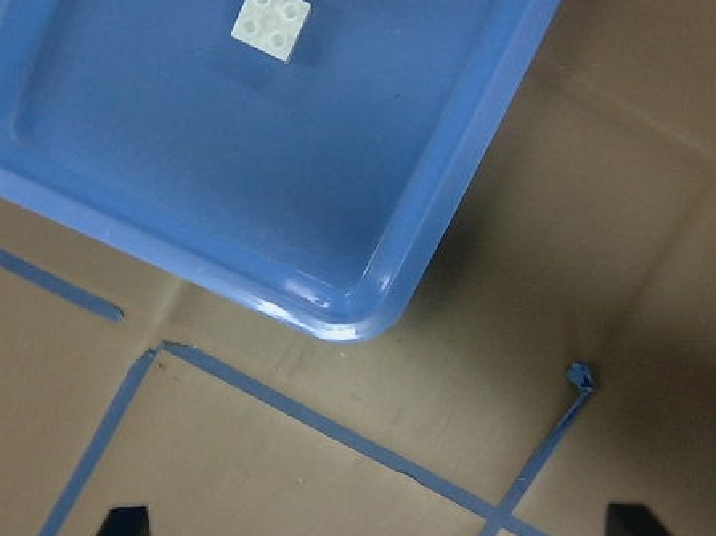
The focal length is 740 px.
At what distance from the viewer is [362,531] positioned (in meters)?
0.471

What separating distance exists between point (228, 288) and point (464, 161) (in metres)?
0.142

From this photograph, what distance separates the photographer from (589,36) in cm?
40.9

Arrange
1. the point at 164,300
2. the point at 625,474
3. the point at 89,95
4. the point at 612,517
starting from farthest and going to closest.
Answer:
1. the point at 625,474
2. the point at 164,300
3. the point at 89,95
4. the point at 612,517

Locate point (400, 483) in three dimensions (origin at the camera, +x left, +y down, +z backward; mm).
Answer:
(-26, 133, -465)

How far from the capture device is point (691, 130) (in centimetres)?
42.3

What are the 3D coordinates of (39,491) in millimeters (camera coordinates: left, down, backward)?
(198, 139, -458)

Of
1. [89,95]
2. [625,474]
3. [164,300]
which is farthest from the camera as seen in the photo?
[625,474]

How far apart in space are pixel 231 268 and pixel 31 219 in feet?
0.410

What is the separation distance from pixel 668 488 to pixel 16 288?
16.26 inches

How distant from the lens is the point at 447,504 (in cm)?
47.0

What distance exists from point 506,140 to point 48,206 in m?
0.252

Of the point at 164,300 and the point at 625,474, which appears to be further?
the point at 625,474

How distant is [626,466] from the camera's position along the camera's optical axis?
1.536ft

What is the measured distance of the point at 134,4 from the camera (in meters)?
0.394

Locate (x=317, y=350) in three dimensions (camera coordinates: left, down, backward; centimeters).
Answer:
(2.5, 4.9, -44.4)

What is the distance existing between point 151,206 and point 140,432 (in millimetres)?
142

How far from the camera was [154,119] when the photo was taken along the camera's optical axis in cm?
40.9

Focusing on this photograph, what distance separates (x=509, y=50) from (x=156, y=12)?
0.620 ft

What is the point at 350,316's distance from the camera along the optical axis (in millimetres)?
409

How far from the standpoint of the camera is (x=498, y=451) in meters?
0.463

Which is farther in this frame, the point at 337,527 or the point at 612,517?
the point at 337,527

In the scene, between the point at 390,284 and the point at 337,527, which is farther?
the point at 337,527
